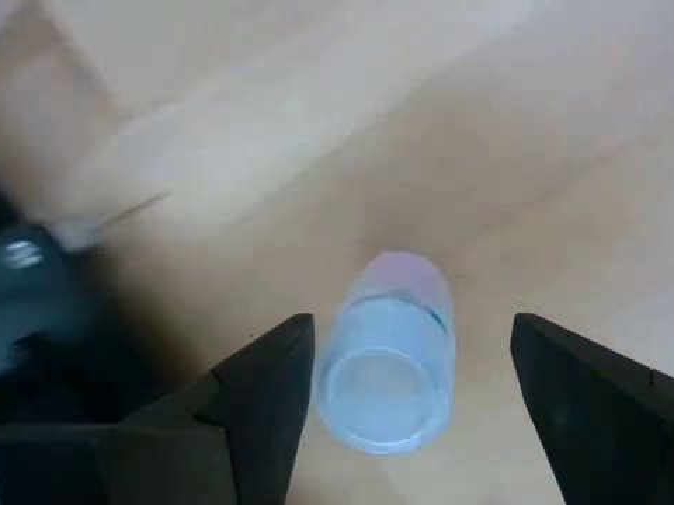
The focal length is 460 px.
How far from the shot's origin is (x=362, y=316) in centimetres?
10.2

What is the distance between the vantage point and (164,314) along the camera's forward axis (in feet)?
0.584

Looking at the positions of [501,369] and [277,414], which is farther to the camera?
[501,369]

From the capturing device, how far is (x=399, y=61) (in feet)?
0.442

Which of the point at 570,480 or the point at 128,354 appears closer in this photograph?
the point at 570,480

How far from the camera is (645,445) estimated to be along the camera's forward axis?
0.187 ft

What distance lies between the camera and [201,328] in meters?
0.176

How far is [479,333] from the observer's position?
0.502 feet

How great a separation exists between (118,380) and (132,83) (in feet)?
0.330

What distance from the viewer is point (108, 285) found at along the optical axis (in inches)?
7.06

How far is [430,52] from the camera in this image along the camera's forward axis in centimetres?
13.2

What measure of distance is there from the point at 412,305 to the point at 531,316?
0.027 m

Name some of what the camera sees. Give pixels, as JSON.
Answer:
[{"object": "pink-capped clear bottle", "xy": [388, 355]}]

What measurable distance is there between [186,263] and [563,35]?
0.143 metres

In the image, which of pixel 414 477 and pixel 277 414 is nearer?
pixel 277 414

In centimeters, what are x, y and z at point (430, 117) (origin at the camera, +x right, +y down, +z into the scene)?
(2.9, -4.1, 13.7)

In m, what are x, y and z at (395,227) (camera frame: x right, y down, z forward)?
(0.019, -0.008, 0.149)

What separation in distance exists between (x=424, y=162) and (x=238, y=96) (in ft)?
0.208
